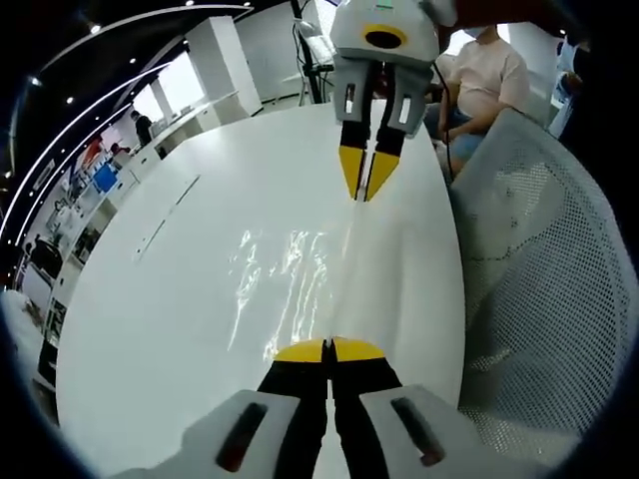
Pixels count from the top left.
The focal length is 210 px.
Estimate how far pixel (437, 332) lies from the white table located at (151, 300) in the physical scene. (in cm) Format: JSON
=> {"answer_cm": 42.3}
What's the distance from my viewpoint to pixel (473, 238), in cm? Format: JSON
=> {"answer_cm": 22.3}
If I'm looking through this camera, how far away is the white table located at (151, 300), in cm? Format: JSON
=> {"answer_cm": 26.5}
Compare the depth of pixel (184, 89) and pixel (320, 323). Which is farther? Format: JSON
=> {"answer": "pixel (184, 89)"}
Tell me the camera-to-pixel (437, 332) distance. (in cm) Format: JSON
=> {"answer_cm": 17.3}
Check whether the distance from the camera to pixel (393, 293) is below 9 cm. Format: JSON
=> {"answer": false}
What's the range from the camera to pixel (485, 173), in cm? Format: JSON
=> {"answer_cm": 20.8}
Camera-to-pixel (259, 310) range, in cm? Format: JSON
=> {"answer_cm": 22.7}
